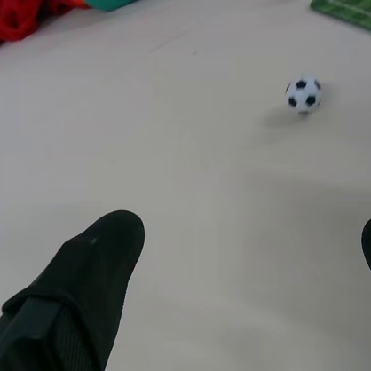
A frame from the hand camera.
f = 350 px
Q: Measure the width of the ball at (304,95) from the image.
A: 25 mm
Q: Camera-to-ball at (304,95) range?
A: 231 mm
